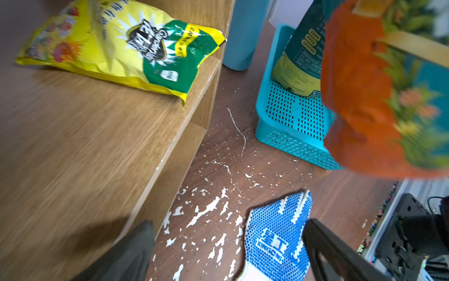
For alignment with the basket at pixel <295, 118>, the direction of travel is right.
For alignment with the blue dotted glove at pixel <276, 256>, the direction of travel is right.
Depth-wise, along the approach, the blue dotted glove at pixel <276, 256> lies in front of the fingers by 0.086 m.
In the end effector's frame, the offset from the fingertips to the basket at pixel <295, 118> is 0.185 m to the right, 0.059 m down and 0.336 m forward.
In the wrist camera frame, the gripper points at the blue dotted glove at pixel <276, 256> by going down.
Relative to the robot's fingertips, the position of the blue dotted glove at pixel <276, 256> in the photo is lower.
